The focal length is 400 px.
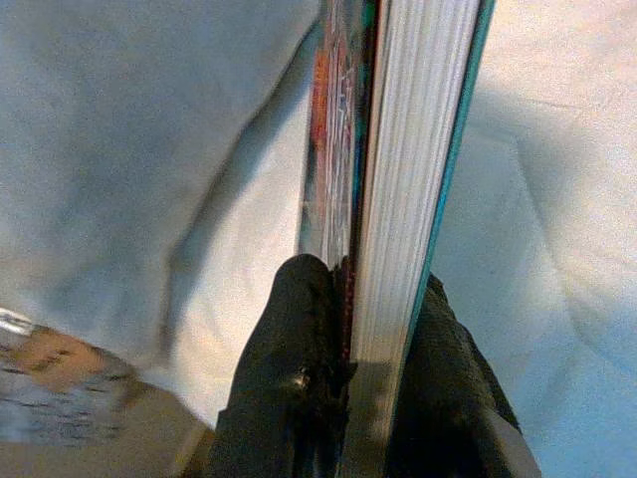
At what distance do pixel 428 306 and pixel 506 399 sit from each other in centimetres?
1.9

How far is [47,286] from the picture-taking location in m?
0.22

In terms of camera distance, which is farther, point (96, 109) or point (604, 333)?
point (96, 109)

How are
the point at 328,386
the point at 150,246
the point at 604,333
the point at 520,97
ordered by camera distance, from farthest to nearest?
the point at 150,246
the point at 520,97
the point at 604,333
the point at 328,386

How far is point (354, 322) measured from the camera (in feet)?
0.21

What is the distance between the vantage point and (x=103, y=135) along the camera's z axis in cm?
20.3

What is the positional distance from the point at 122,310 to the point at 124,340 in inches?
0.84

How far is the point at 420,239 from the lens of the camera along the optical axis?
0.06 m

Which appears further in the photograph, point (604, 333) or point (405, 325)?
point (604, 333)

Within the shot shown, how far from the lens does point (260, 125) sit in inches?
10.94

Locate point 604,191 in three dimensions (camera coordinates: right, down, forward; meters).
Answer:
(0.119, -0.018, 0.167)

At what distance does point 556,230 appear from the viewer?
6.76 inches

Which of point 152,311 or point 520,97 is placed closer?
point 520,97

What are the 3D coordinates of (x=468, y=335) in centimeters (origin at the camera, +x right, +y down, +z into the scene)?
(2.8, 1.9, 7.5)

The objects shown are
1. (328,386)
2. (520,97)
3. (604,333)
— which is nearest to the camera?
(328,386)

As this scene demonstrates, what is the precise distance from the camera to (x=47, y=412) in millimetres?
288

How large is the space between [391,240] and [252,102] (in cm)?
21.9

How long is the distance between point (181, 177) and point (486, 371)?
8.65 inches

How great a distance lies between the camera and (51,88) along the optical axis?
183mm

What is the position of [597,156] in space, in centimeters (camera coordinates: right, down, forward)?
(12.0, -3.4, 17.2)

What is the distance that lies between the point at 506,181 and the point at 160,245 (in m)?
0.20

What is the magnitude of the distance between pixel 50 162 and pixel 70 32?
0.06 metres

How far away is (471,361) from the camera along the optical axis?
2.57 inches
